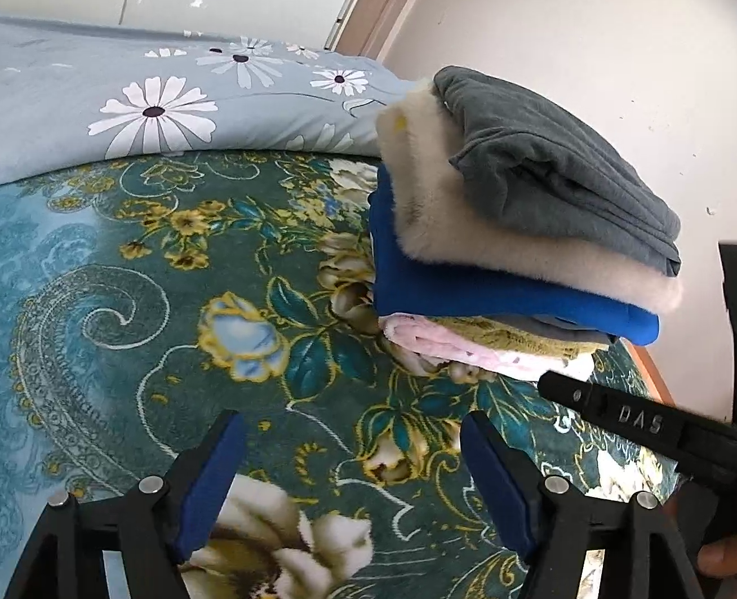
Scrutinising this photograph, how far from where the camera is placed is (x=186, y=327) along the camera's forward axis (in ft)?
0.840

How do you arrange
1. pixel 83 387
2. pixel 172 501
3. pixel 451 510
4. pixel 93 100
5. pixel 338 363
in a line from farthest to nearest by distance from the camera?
pixel 93 100
pixel 338 363
pixel 451 510
pixel 83 387
pixel 172 501

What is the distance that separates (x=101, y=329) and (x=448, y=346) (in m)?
0.320

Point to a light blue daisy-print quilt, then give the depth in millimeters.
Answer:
(99, 84), 363 millimeters

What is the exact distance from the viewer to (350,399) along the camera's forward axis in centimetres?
27.5

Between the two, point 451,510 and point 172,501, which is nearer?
point 172,501

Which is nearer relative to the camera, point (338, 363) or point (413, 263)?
point (413, 263)

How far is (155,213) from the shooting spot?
1.057 ft

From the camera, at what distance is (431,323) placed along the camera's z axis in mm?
316

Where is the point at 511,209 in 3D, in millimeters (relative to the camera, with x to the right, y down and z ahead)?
(88, -56, 196)

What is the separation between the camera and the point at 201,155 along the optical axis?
42.2cm

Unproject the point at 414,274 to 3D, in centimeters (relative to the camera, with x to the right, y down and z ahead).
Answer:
(3.1, -1.7, 23.4)

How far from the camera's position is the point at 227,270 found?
1.026ft

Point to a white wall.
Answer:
(606,50)

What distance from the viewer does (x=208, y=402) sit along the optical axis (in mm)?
224

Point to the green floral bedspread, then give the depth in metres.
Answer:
[127, 332], 0.229 metres

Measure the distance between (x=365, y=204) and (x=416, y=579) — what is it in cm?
45.5

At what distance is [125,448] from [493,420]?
12.86 inches

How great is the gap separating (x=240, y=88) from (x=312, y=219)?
31.8cm

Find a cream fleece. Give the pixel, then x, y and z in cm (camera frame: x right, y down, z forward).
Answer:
(465,230), at (6.0, -4.3, 20.7)

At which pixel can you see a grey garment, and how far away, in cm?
(550, 163), 19.3 cm

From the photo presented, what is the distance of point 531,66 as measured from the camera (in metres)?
1.442
